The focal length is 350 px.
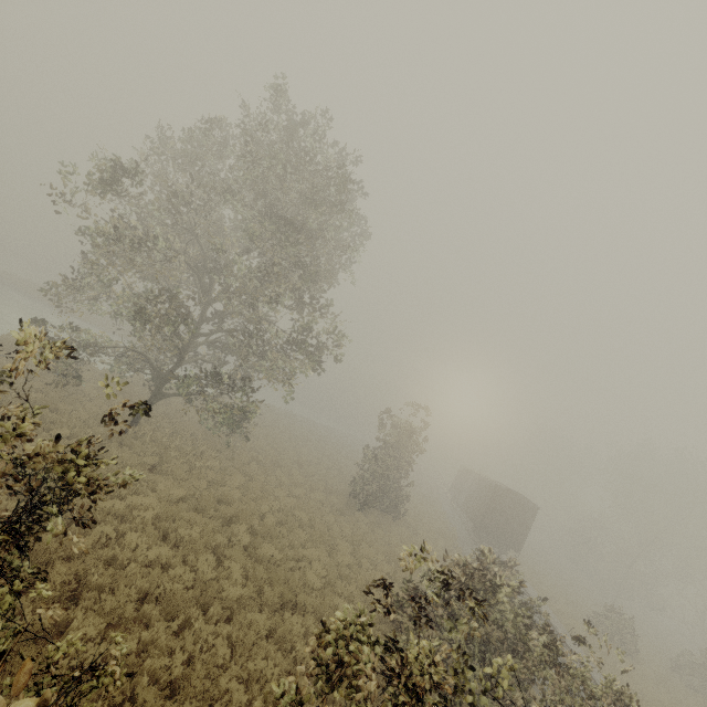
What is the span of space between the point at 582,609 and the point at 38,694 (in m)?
34.7

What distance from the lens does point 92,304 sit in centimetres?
1504

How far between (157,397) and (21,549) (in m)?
13.2

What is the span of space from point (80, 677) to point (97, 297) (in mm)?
16496

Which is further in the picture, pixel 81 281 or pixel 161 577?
pixel 81 281

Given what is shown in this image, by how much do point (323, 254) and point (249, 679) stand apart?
47.0 feet

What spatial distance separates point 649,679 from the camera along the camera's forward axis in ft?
61.5

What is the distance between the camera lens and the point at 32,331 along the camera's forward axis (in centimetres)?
293

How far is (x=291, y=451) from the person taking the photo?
26.0 meters

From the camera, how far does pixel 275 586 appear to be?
9.25m

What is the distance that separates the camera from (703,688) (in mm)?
21672

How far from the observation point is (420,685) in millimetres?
3764

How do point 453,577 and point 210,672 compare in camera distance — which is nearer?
point 453,577

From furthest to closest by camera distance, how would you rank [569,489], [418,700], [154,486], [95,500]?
[569,489], [154,486], [95,500], [418,700]

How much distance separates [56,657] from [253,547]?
9305 mm

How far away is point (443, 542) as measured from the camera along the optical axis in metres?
23.1

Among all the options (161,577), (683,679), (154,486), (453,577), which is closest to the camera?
(453,577)

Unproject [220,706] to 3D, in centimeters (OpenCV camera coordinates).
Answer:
(-224, 595, 596)

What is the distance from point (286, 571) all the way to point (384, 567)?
572 cm

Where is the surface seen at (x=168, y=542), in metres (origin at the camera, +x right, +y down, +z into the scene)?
(-5.05, 5.17, 9.65)

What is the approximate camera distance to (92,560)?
23.4 feet

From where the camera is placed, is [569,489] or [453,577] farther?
[569,489]
